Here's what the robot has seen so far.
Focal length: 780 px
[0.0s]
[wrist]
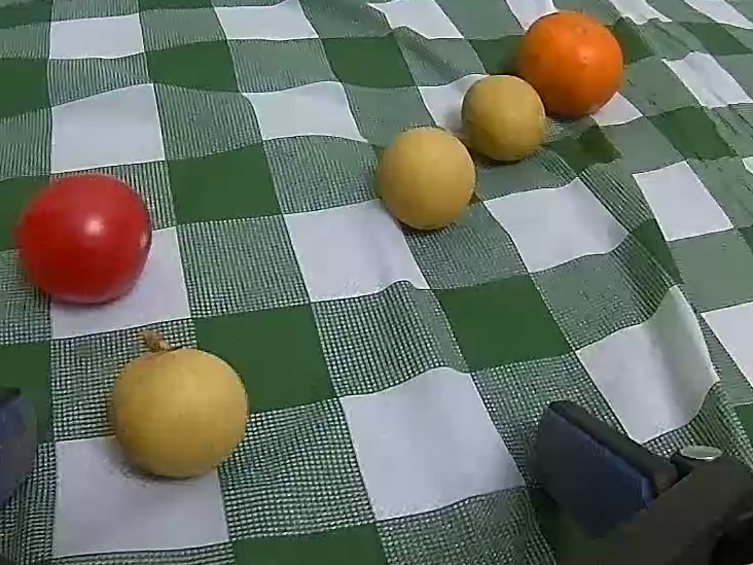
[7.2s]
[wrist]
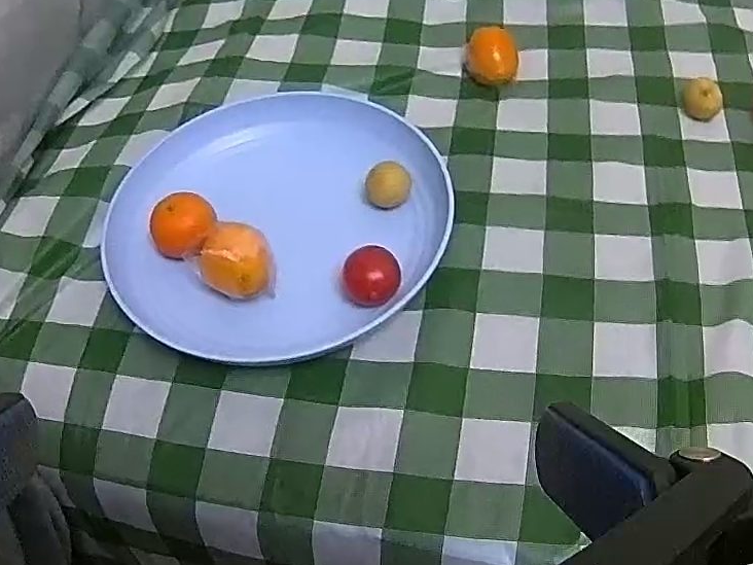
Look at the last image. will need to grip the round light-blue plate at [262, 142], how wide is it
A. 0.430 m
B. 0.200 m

B

